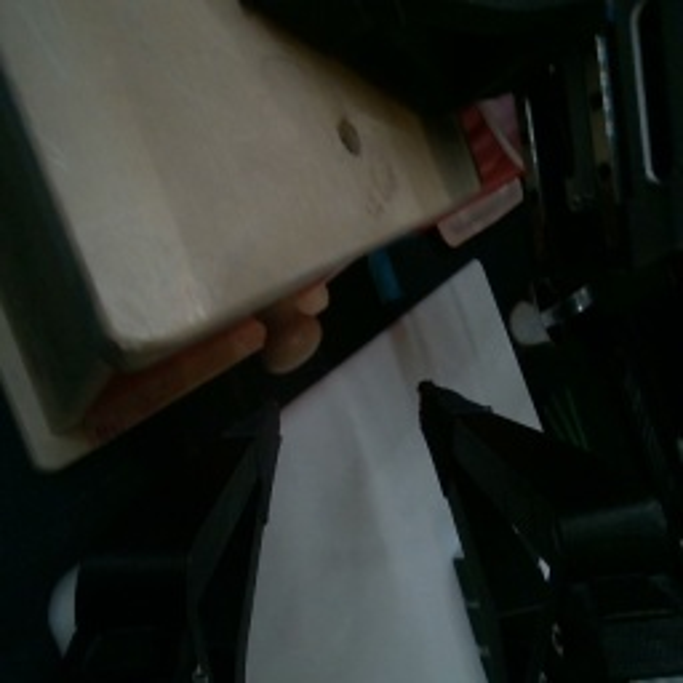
What distance separates the spot at pixel (x=598, y=569) from the camera?
Answer: Approximately 2.8 inches.
Now find how far the spot at pixel (x=633, y=574) is from the spot at pixel (x=566, y=572).
Answer: Approximately 0.5 inches.
how far away is the spot at pixel (x=596, y=532) from the camera in this shot
Answer: Approximately 2.8 inches.
Say how far the spot at pixel (x=126, y=628) is from the spot at pixel (x=513, y=654).
Answer: Approximately 3.3 inches.
